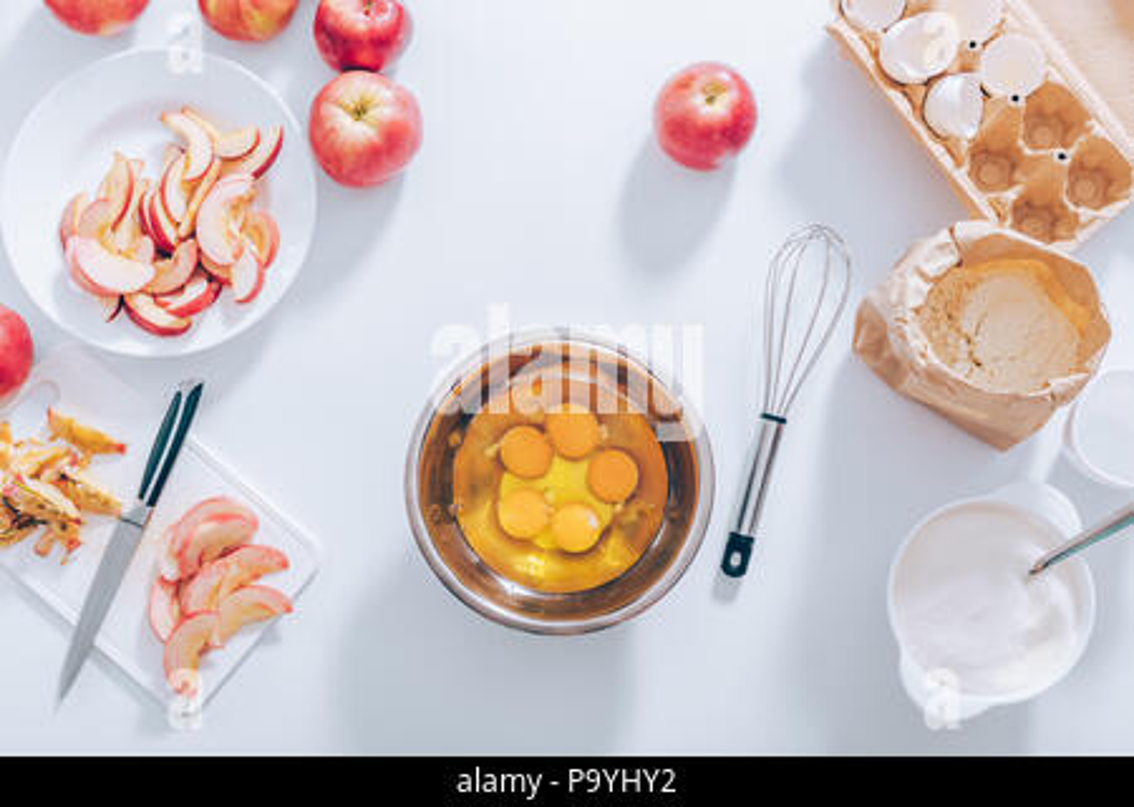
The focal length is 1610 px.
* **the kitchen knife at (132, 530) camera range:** 1060 mm
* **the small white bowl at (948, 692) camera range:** 1051 mm
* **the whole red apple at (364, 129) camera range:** 1038 mm
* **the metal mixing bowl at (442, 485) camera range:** 1023 mm
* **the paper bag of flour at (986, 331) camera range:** 1012 mm
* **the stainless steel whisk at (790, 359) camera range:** 1077 mm
